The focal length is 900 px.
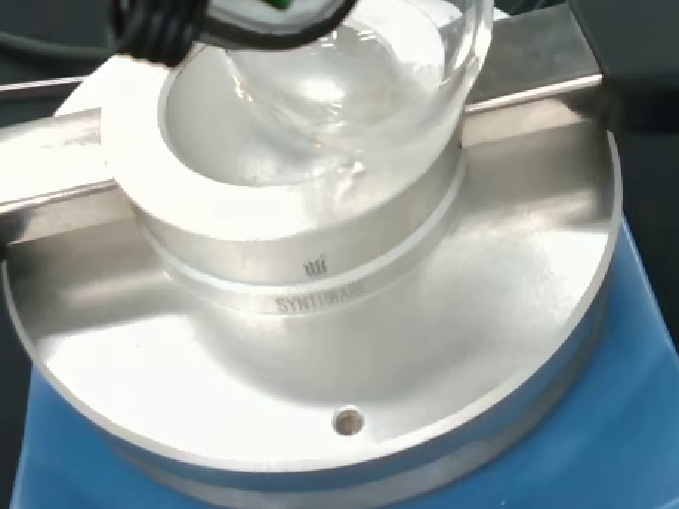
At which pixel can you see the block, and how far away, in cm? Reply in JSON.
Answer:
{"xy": [303, 261], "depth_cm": 17.6}

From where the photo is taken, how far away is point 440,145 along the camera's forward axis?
17.7 cm

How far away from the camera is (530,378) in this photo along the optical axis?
175 millimetres

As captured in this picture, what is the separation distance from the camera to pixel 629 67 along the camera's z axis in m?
0.18

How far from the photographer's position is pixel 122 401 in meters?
0.18

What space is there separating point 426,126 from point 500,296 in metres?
0.04

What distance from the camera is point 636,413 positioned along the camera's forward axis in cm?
20.1

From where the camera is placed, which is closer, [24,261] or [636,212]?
[24,261]

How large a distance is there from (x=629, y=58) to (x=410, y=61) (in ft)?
0.15

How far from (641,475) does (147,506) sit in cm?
10.7

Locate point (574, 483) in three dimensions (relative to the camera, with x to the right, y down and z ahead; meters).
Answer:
(0.050, 0.049, 0.193)

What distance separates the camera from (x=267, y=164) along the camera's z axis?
0.629 feet

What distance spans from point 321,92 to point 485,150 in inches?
1.68

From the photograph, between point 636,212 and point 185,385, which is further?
point 636,212

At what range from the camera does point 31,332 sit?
0.19m

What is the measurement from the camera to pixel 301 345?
7.26 inches

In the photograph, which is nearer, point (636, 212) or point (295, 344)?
point (295, 344)

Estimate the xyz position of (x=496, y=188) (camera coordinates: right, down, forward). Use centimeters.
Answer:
(3.5, -1.5, 20.0)
